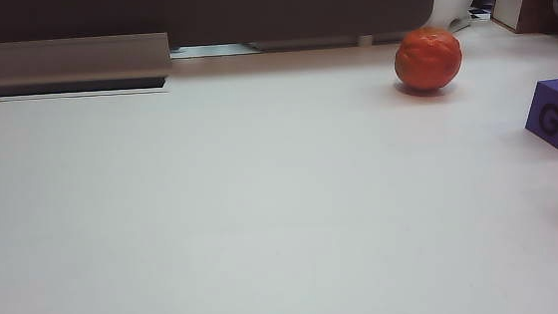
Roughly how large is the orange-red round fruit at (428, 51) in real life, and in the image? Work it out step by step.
Real span ~ 7.3 cm
Opposite edges: (425, 89), (431, 28)
Apparent span = sqrt((431 - 425)**2 + (89 - 28)**2) = 61 px
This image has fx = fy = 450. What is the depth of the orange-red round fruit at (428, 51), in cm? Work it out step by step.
Distance from the camera = focal length * real span / apparent span = 450 * 7.3 / 61 = 53.9 cm
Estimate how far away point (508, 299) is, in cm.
28.9
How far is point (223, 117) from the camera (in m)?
0.56
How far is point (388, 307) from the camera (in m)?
0.29
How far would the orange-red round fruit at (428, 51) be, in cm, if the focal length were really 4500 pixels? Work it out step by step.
Distance from the camera = focal length * real span / apparent span = 4500 * 7.3 / 61 = 538.5 cm
